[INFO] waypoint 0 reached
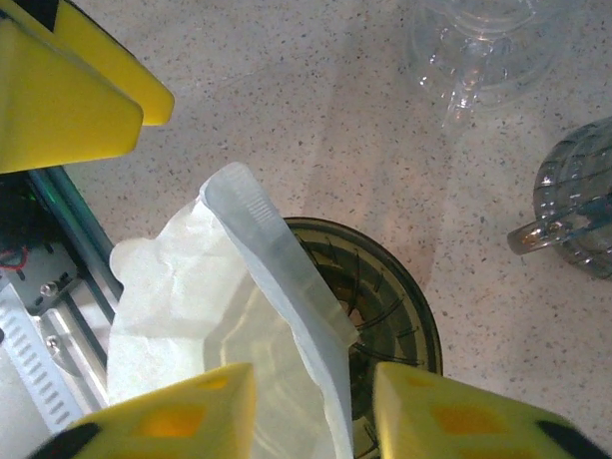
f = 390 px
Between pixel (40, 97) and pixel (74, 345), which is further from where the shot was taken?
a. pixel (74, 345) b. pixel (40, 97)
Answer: a. pixel (74, 345)
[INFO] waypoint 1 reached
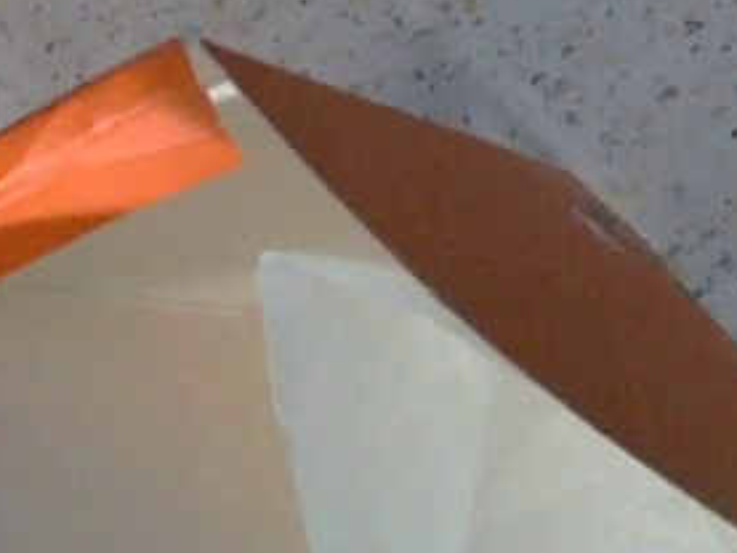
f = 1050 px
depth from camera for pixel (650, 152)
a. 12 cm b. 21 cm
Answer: b. 21 cm
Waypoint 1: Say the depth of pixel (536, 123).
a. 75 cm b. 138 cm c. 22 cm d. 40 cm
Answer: c. 22 cm
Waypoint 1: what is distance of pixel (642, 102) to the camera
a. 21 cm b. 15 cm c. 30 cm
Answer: a. 21 cm
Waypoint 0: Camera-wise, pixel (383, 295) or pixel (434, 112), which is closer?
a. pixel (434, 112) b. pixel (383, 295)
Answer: b. pixel (383, 295)
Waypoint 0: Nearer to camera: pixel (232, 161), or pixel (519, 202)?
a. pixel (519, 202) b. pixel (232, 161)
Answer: a. pixel (519, 202)
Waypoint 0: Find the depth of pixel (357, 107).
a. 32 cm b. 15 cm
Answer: a. 32 cm
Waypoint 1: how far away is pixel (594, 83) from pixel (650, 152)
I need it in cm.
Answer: 2 cm
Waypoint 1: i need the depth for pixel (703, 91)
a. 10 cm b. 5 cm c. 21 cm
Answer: c. 21 cm
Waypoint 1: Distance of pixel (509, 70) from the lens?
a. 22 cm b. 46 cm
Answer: a. 22 cm
